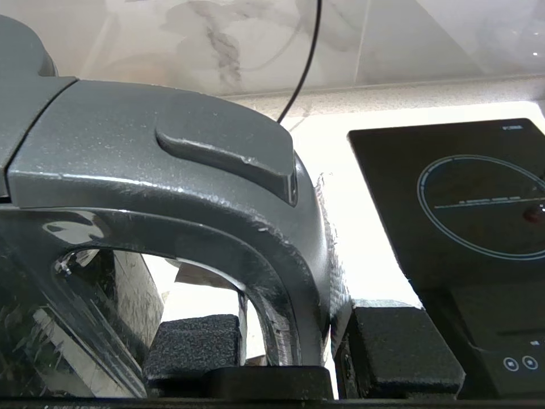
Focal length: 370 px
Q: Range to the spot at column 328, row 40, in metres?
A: 0.570 metres
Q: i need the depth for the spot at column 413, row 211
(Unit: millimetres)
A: 523 millimetres
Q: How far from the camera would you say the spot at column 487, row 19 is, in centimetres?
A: 58.9 centimetres
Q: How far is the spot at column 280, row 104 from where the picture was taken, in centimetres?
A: 63.2 centimetres
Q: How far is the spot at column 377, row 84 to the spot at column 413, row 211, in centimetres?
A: 24.3 centimetres
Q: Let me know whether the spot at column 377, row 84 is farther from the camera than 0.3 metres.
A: yep
